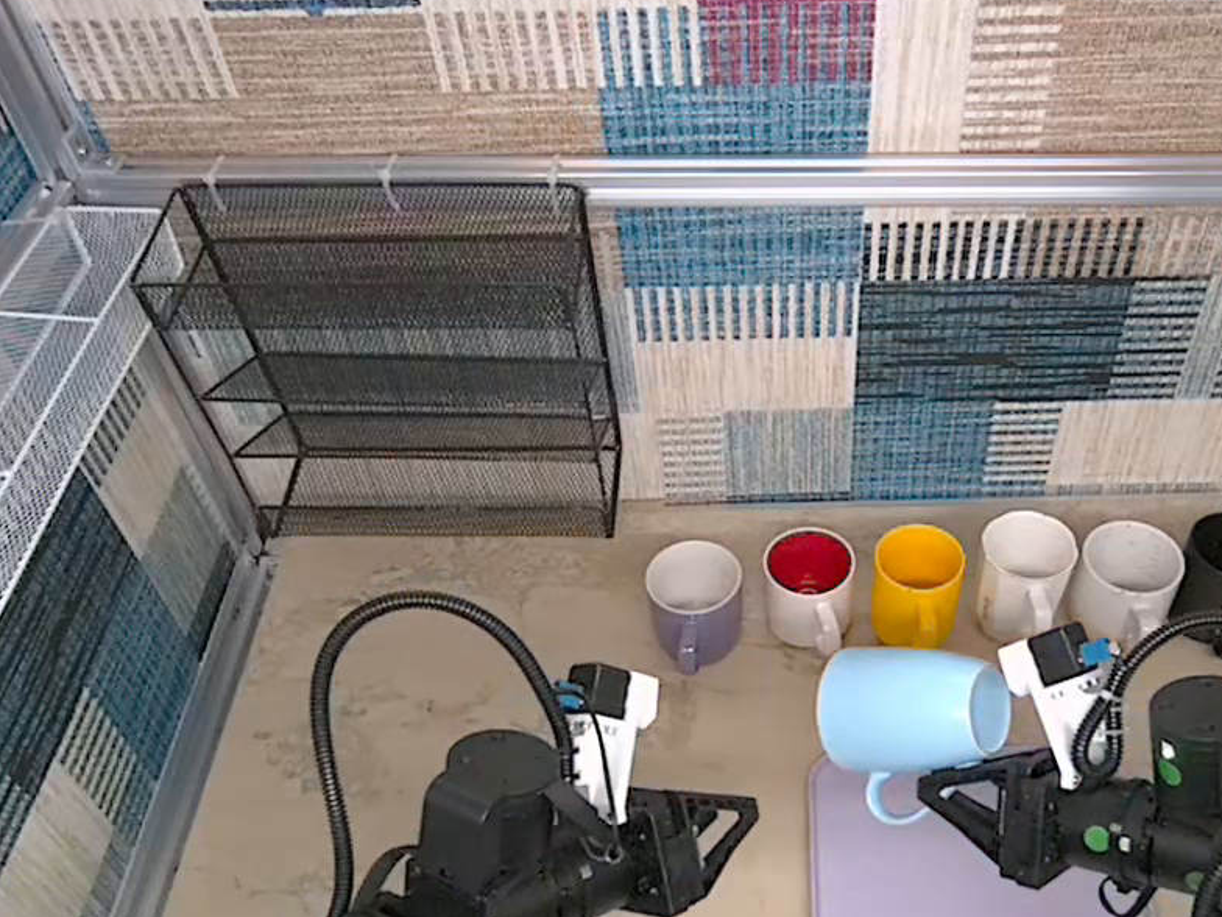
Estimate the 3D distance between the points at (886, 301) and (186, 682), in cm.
76.7
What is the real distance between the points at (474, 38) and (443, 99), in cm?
5.9
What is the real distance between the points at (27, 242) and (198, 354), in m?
0.231
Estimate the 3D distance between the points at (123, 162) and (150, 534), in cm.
32.9
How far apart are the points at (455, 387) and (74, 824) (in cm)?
50.9
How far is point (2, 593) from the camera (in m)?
0.722
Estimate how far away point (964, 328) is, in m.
1.119
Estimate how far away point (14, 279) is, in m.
0.855
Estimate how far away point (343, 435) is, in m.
1.191
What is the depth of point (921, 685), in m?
0.746
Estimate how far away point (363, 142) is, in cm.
94.8
